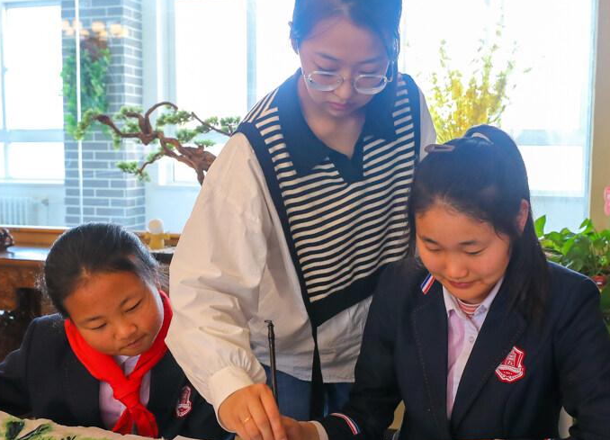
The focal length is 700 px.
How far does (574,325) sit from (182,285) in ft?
1.92

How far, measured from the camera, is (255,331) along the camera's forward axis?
1302mm

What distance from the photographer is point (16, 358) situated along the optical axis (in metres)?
1.26

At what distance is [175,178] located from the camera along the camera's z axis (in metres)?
3.45

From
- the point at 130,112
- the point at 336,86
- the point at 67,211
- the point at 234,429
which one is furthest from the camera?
the point at 67,211

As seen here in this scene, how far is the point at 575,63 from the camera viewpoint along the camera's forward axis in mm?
2839

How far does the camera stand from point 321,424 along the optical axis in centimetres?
104

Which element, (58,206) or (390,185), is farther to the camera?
(58,206)

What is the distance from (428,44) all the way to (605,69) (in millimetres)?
779

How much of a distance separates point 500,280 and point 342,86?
386 mm

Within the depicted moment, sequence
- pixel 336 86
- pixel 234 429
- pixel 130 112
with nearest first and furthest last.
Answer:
1. pixel 234 429
2. pixel 336 86
3. pixel 130 112

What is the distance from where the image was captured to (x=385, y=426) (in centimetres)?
112

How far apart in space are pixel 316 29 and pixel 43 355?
74 cm

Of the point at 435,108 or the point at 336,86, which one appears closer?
the point at 336,86

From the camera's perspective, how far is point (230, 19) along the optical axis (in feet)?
11.1

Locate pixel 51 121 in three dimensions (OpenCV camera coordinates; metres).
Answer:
(-1.53, -0.60, 4.20)

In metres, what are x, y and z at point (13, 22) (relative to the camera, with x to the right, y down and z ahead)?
(-1.82, -1.23, 4.34)

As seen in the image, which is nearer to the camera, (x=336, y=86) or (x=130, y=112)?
(x=336, y=86)

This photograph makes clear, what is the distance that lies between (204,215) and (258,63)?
2342 mm

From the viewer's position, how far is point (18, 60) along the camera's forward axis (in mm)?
4305

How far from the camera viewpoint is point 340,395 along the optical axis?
1.36 metres

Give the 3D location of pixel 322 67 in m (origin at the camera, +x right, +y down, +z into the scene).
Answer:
(0.03, -0.24, 1.11)

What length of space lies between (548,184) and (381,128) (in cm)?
185
